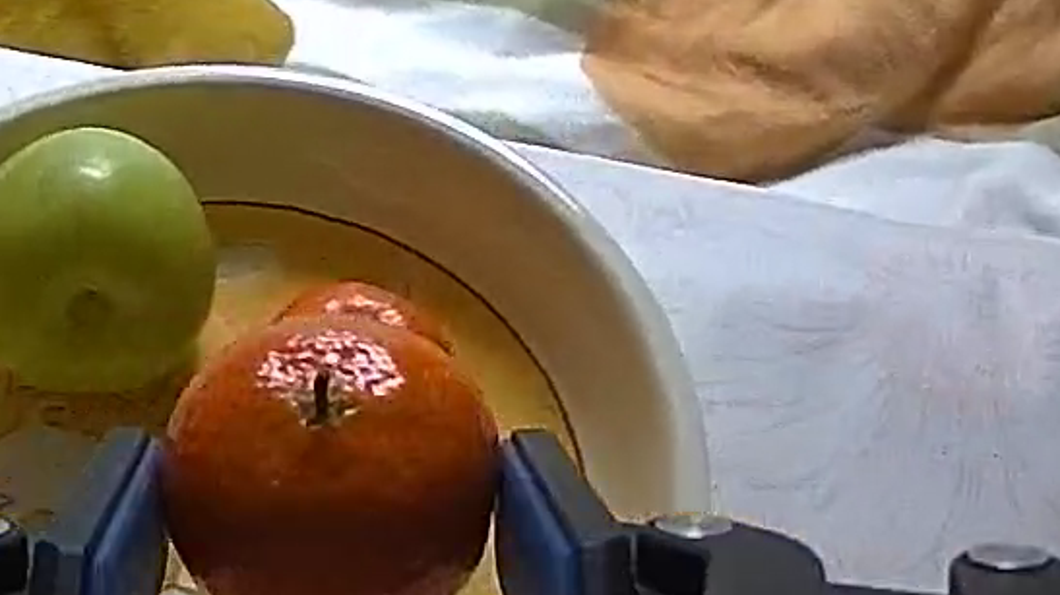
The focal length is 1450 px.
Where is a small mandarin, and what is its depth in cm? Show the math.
Position in the image: (330, 483)
Opposite edges: (191, 576), (472, 376)
Apparent size = √((472 − 191)² + (576 − 376)²) = 345 px
Actual size ≈ 3.3 cm
Depth = focal length × actual size / apparent size = 1450 × 3.3 / 345 = 13.9 cm
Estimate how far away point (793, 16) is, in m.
0.604
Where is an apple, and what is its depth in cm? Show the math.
Position in the image: (88, 260)
Opposite edges: (38, 394), (138, 138)
Apparent size = √((138 − 38)² + (394 − 138)²) = 275 px
Actual size ≈ 5.7 cm
Depth = focal length × actual size / apparent size = 1450 × 5.7 / 275 = 30.1 cm
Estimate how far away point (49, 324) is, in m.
0.284
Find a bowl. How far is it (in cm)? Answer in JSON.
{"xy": [640, 328], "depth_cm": 27.5}
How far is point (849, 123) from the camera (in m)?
0.581
